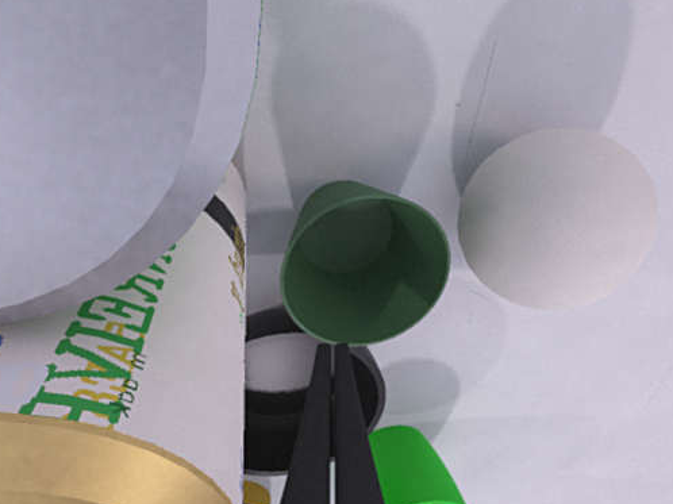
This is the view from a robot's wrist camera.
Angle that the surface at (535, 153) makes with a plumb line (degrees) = 10
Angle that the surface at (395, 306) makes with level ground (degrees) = 77
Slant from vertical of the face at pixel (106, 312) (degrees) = 0
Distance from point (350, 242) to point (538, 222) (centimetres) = 7.3
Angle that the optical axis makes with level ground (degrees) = 61
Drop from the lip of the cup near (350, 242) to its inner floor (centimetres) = 3.8
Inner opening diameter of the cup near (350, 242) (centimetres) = 5.6
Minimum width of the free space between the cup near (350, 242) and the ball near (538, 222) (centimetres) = 1.3
